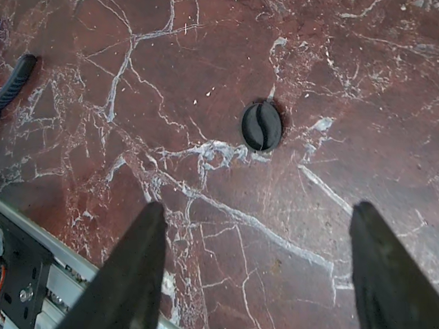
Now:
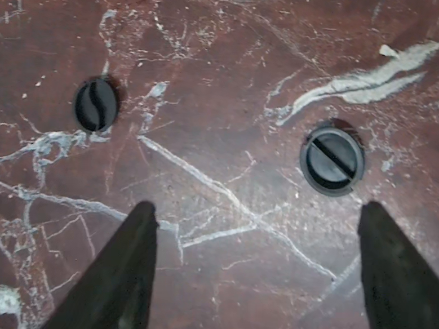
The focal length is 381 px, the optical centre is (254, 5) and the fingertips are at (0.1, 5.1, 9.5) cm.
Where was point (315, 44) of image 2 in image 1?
out of view
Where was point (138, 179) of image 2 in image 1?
[296, 207]
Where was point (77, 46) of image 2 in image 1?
[246, 66]
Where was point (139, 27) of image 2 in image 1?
[309, 59]
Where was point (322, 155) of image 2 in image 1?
out of view
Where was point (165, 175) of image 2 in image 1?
[323, 210]
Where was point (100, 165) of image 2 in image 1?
[258, 183]
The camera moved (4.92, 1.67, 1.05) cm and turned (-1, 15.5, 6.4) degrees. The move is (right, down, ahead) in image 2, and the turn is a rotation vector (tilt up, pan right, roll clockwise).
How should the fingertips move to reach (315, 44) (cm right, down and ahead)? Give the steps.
Match in image 1: out of view, so can't triangulate
Depth by eye ≈ 23.2 cm
Right of the camera ≈ 3.7 cm
Down from the camera ≈ 2.2 cm
Offset = (right, down, depth) - fingertips = (3.7, 2.2, 23.2) - (0.1, 5.1, 9.5) = (3.6, -2.9, 13.7) cm
Between the fingers? no
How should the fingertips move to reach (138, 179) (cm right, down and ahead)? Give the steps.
Match in image 1: (296, 207)
Lens distortion: small
Corrected for the turn = (296, 207) rotated by (1, -15.5, -6.4) degrees = (214, 198)
Disparity in x = 214 - 138 = 76 px
Pixels from centre = 214 - 254 = -40 px
Depth = (focal length × move right - pixels from centre × move ahead) / disparity = (381 × 4.92 - (-40) × 1.05) / 76 = (1874.52 - (-42)) / 76 = 1916.52 / 76 = 25.2 cm
Right of the camera ≈ -7.6 cm
Down from the camera ≈ 10.7 cm
Offset = (right, down, depth) - fingertips = (-7.6, 10.7, 25.2) - (0.1, 5.1, 9.5) = (-7.7, 5.6, 15.7) cm
Between the fingers? no
